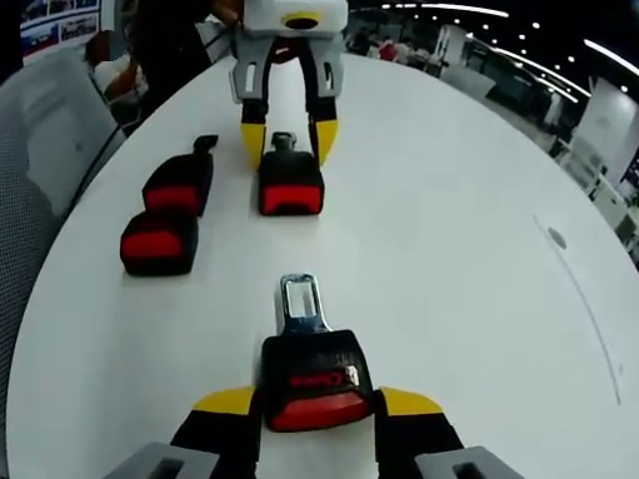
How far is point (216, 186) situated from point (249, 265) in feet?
0.325

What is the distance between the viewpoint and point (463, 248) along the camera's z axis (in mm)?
219

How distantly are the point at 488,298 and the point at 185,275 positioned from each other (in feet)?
0.760

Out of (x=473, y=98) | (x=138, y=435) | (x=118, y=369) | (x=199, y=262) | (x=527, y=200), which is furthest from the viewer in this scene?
(x=473, y=98)

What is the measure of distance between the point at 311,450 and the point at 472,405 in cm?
10.3

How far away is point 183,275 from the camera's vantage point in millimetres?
160

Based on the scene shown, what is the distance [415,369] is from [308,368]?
0.238 feet

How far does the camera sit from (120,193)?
8.32 inches

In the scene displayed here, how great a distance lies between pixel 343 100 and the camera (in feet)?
1.543

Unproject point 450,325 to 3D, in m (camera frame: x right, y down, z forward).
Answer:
(0.092, 0.058, 0.162)

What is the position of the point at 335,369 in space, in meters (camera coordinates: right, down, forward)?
(0.008, 0.058, 0.109)

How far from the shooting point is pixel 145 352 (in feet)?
0.392

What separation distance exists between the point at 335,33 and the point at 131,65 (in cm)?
162.8

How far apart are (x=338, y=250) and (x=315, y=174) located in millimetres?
62

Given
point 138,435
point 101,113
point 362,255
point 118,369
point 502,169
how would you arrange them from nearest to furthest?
point 138,435
point 118,369
point 362,255
point 101,113
point 502,169

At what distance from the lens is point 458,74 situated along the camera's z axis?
1149 mm

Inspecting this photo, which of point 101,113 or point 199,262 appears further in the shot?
point 101,113

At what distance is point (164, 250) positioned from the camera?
5.68 inches

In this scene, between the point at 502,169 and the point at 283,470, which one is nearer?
the point at 283,470

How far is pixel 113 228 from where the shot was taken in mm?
179

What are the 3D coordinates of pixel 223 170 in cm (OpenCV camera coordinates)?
(-9.6, -7.1, 24.9)

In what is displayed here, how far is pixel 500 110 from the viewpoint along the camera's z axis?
12.275 feet

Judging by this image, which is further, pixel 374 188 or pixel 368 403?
pixel 374 188
